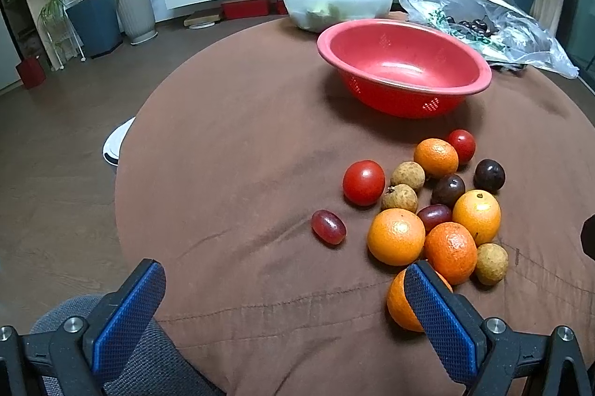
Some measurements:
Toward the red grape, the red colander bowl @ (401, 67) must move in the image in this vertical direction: down.
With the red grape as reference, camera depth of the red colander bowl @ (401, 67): farther.
